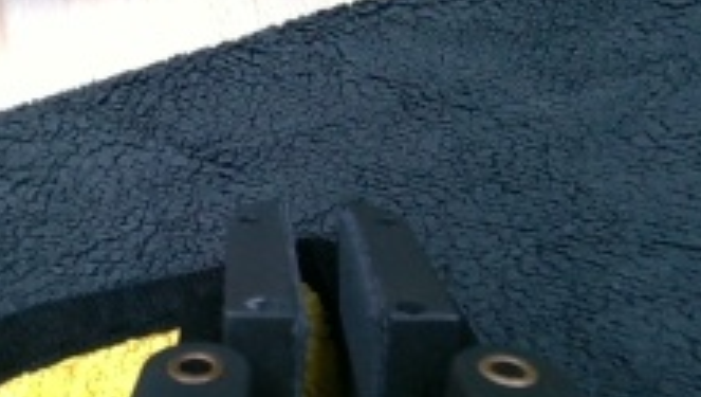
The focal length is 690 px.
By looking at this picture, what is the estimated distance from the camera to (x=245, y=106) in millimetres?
123

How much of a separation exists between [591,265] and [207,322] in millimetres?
52

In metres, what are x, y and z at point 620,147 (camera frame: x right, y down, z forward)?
(0.041, -0.008, 0.114)

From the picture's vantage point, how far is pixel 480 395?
0.07 metres

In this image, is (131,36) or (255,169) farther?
(131,36)

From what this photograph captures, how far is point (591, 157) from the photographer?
0.11m

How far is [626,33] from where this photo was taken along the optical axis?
134 millimetres

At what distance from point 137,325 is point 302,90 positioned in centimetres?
5.5

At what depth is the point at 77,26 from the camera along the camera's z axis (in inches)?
5.99

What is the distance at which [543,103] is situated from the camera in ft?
0.41

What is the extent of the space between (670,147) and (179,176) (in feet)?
0.25

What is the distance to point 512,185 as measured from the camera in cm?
10.9

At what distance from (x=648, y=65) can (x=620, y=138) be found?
2.0cm

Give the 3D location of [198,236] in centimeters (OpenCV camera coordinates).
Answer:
(-2.3, 0.6, 9.9)

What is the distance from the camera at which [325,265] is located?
9.9cm

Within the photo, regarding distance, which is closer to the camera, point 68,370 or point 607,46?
point 68,370

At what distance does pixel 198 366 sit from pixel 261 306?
10 mm

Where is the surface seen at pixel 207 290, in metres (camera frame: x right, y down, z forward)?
(-0.020, 0.013, 0.095)

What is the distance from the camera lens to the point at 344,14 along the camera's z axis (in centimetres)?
14.2

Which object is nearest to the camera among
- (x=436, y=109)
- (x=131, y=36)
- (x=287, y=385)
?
(x=287, y=385)

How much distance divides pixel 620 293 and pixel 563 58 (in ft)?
0.17

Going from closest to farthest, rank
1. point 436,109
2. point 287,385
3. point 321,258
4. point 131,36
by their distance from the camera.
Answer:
point 287,385 < point 321,258 < point 436,109 < point 131,36

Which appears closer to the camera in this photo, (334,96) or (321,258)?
(321,258)
